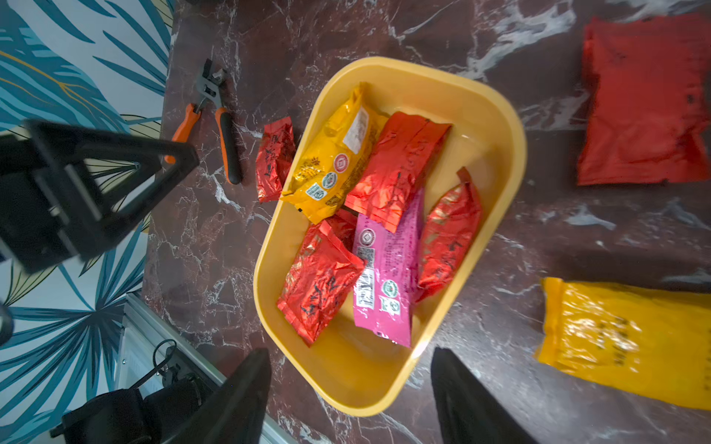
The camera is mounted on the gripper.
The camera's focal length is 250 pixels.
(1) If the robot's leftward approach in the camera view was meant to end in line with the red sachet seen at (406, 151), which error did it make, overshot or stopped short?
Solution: Overshot
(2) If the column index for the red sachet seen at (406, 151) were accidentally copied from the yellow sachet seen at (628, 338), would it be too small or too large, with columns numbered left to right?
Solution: Too large
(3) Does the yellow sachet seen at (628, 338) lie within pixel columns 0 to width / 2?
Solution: No
